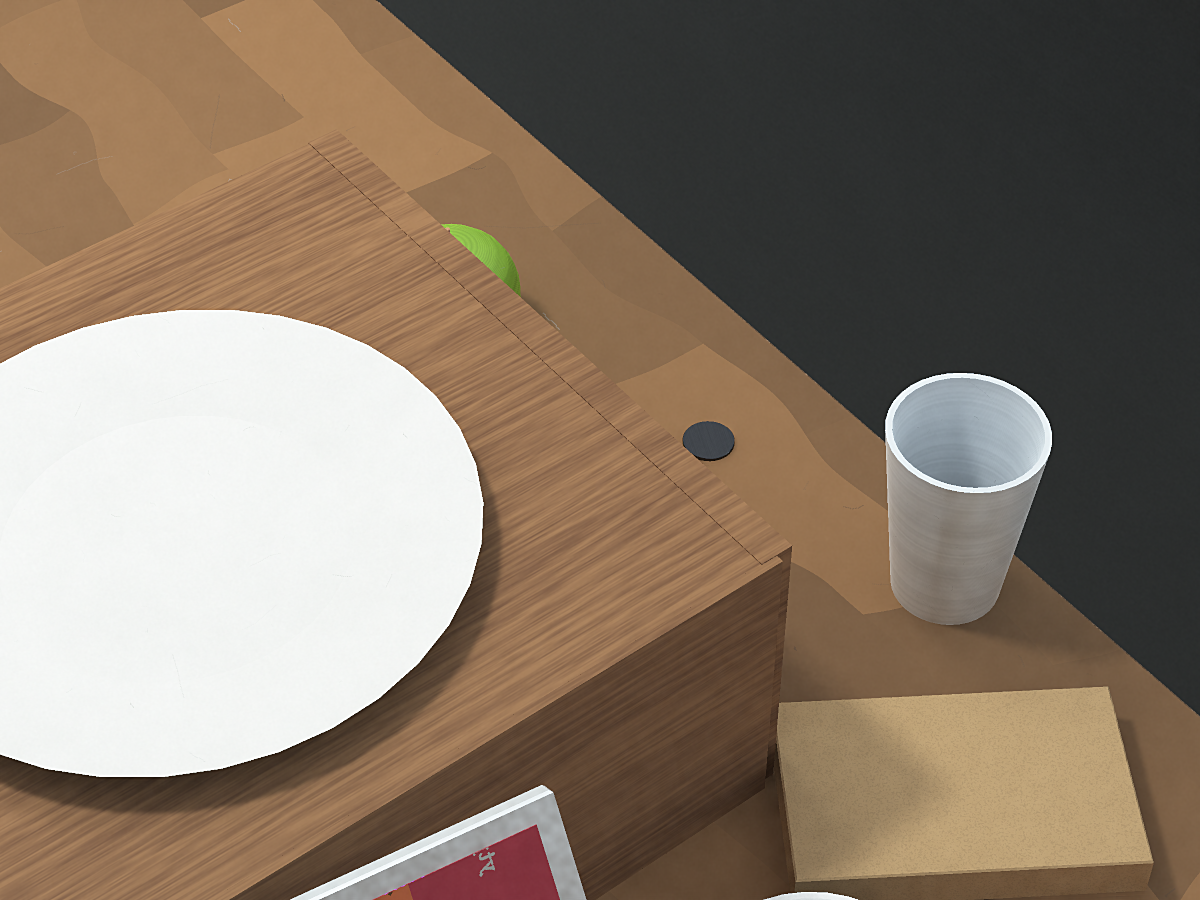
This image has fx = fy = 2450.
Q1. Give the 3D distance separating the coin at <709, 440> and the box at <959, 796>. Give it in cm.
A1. Looks like 24.4 cm.

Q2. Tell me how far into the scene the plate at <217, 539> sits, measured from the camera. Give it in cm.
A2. Somewhere near 94.3 cm.

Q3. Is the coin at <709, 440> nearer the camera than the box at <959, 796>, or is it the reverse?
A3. That would be the box.

